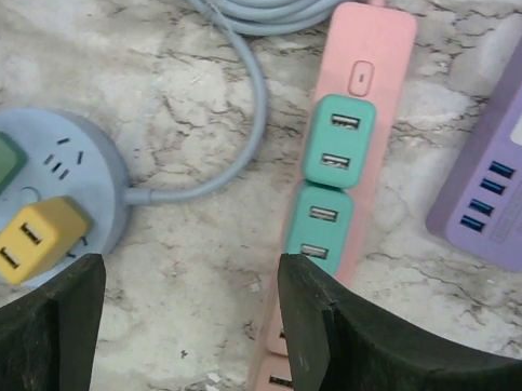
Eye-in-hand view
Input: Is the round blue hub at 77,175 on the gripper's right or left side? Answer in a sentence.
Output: To reach the round blue hub at 77,175, the hand has to go left.
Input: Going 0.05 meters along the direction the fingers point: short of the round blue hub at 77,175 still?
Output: yes
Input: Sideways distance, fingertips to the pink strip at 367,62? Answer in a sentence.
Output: The left/right displacement of the pink strip at 367,62 relative to the tool tip is 0.089 meters to the right.
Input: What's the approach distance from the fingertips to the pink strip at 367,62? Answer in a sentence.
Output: Measured along the approach axis, the fingertips are short of the pink strip at 367,62 by 0.132 meters.
